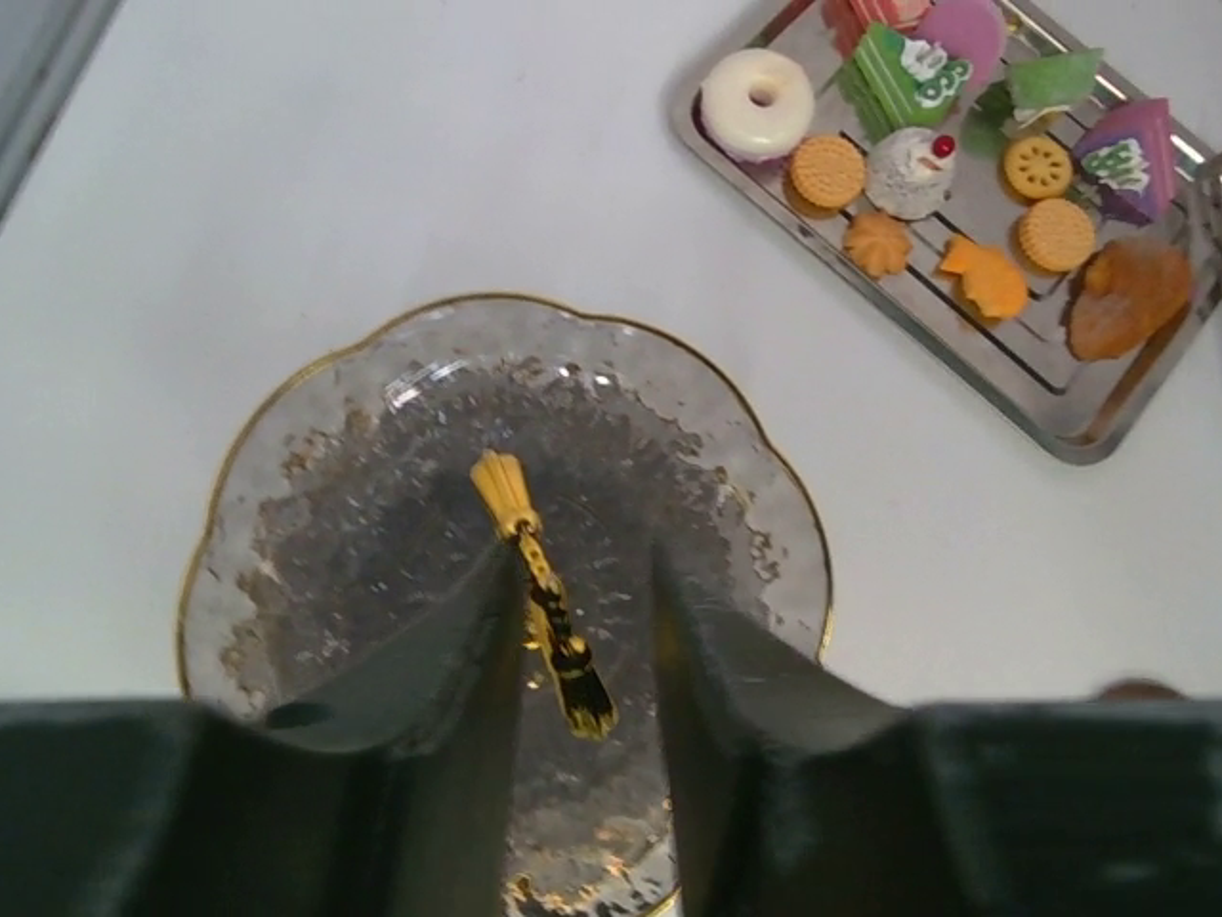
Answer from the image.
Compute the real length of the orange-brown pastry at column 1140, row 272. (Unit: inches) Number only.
3.5
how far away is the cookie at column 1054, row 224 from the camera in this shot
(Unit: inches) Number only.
20.5
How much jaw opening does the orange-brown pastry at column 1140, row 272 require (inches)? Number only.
2.3
